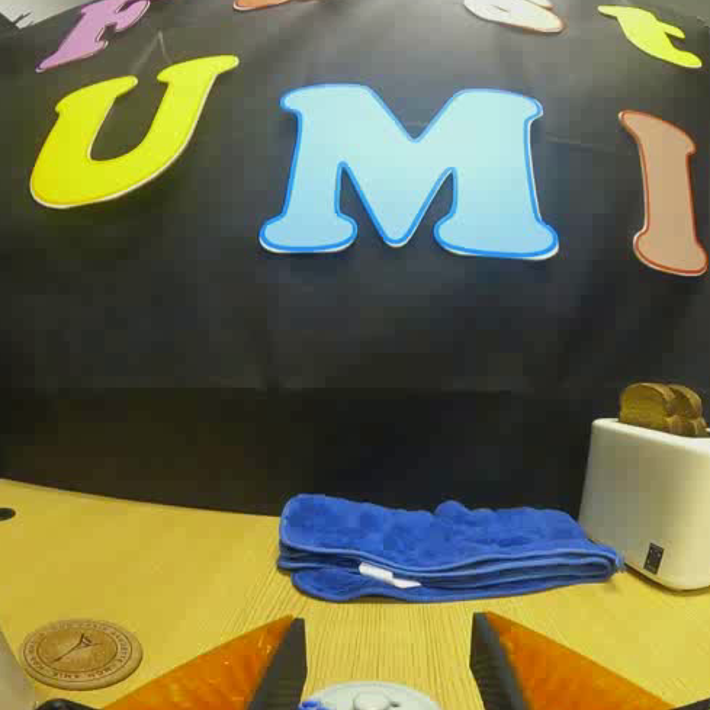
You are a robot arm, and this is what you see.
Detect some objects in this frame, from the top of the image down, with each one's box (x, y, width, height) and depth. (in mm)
- yellow letter U: [30, 55, 208, 154], 447 mm
- blue letter M: [260, 84, 298, 176], 517 mm
- brown letter I: [619, 110, 90, 166], 546 mm
- blue folded towel: [277, 494, 344, 109], 408 mm
- round wooden coaster: [20, 619, 122, 71], 218 mm

